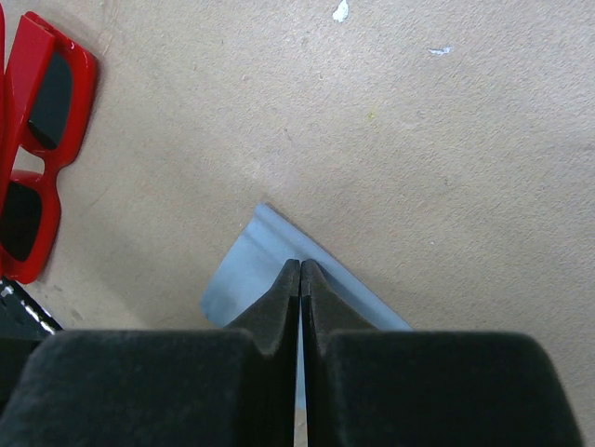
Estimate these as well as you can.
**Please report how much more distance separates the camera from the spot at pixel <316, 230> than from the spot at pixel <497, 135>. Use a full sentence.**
Seen from the camera, the spot at pixel <316, 230> lies further off than the spot at pixel <497, 135> by about 3.1 cm.

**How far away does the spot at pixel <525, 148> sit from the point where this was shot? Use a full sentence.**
From the viewpoint of this photo, the spot at pixel <525, 148> is 11.6 cm away.

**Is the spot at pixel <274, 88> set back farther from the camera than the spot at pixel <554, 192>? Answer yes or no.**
Yes.

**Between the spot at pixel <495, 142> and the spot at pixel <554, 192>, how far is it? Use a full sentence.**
As the crow flies, the spot at pixel <554, 192> to the spot at pixel <495, 142> is 2.5 cm.

